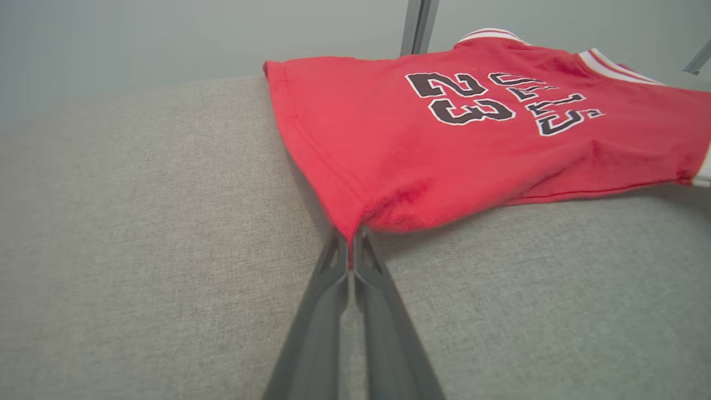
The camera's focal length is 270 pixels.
**Report the depth value at the garment @ 445,139. (in centimetres)**
It's about 20.5cm away.

**Report the depth value at point 60,98. (in centimetres)**
It's about 49.6cm away.

**Report the depth value at point 628,326. (in centimetres)**
It's about 13.5cm away.

**Report the depth value at point 508,158. (in centimetres)**
It's about 19.3cm away.

**Report the depth value at point 291,92. (in centimetres)**
It's about 23.8cm away.

